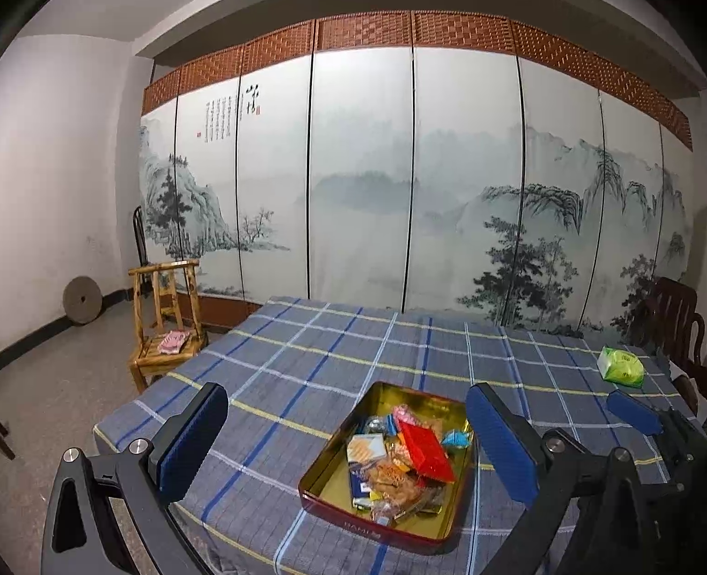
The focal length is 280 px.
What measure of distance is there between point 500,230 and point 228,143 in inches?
59.40

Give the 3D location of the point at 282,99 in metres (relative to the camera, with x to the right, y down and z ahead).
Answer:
(-0.360, -0.990, 1.214)

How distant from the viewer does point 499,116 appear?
37.49 inches

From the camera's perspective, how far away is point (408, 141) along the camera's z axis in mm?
1122

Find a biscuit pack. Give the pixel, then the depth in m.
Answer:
[365, 449], 0.341 m

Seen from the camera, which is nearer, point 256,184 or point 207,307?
point 256,184

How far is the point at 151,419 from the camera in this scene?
35.4cm

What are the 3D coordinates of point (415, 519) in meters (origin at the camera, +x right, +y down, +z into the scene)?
(0.076, 0.271, 0.246)

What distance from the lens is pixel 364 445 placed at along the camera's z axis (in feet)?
1.138

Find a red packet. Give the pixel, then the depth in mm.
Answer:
(427, 450), 296 mm

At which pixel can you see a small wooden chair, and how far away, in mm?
(157, 359), 1009 mm

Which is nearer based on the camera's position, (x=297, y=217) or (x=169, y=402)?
(x=169, y=402)

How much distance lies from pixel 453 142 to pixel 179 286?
77.89 inches

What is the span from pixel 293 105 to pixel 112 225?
2418 millimetres

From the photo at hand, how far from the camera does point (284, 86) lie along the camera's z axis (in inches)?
46.83

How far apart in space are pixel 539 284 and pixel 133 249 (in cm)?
358.6

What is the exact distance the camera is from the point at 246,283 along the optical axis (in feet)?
5.411

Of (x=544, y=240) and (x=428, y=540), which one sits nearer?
(x=428, y=540)

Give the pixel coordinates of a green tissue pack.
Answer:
[622, 365]

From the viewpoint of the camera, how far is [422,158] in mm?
1129

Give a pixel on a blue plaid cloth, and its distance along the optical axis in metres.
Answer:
[302, 358], 0.580 metres

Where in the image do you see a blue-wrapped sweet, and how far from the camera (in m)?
(456, 439), 0.330 m

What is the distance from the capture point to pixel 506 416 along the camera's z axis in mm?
79
